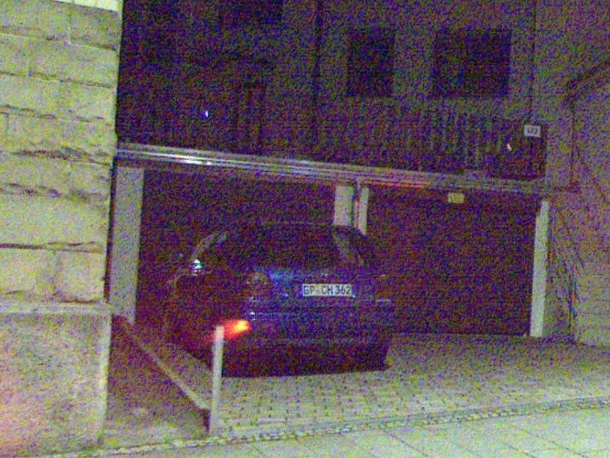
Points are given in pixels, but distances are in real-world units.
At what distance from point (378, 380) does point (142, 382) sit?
6.43 ft

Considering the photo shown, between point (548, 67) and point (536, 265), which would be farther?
point (548, 67)

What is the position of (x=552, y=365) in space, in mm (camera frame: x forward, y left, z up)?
(8805, -2482, -1328)

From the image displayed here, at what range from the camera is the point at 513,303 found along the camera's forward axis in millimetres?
13354

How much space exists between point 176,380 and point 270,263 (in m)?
1.25

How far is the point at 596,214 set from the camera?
1428 centimetres

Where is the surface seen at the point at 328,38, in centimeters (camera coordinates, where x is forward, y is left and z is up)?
(1969, -56, 391)

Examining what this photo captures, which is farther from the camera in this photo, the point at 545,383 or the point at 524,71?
the point at 524,71

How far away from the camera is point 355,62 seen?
2239 centimetres

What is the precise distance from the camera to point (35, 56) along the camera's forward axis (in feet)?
19.5

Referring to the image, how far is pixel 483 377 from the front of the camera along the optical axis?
8152 millimetres

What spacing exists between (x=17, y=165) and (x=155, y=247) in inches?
269

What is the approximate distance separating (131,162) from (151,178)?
316mm

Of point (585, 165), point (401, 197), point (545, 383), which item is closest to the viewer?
point (545, 383)

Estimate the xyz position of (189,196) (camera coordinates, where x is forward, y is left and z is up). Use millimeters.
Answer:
(12818, 1472, 422)

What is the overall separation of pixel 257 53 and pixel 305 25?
1.15m

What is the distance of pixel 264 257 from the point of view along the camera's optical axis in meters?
8.28

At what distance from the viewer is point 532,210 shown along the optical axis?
13435mm

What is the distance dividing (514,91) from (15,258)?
532 inches

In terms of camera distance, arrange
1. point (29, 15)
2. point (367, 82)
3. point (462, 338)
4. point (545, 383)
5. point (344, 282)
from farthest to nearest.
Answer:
point (367, 82), point (462, 338), point (344, 282), point (545, 383), point (29, 15)

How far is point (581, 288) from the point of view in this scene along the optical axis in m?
12.5

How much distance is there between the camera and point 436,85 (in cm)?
1871
